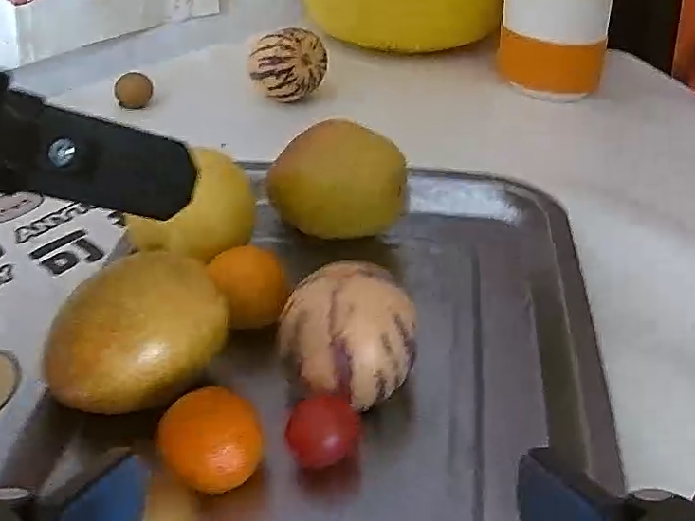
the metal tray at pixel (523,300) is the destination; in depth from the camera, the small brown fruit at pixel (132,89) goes closer
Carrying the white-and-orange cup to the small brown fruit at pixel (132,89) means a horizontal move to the left in the frame.
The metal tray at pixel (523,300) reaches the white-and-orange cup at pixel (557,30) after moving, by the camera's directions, 7 centimetres to the right, 18 centimetres up and 15 centimetres forward.
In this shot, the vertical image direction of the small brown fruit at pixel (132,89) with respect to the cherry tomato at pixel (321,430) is up.
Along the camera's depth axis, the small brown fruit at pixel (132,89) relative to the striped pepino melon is farther.
